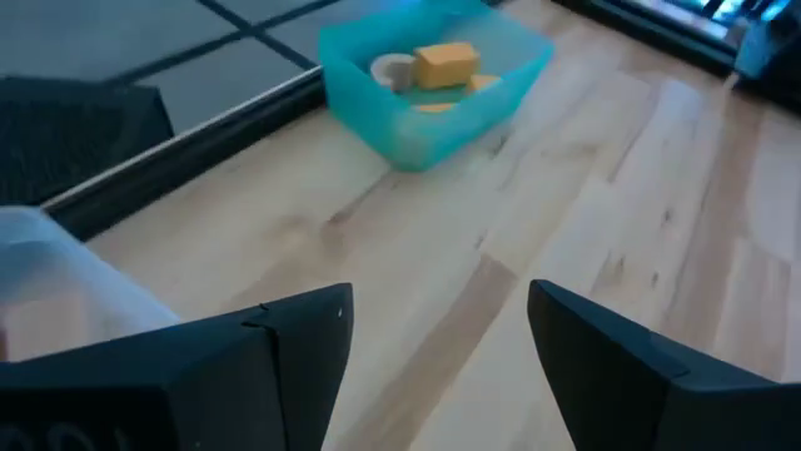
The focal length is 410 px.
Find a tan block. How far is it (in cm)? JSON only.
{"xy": [446, 62], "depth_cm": 38.5}
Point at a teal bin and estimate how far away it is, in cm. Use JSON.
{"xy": [416, 137], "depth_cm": 29.3}
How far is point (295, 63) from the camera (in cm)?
182.6
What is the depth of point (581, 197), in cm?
34.9
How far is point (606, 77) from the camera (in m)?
0.484
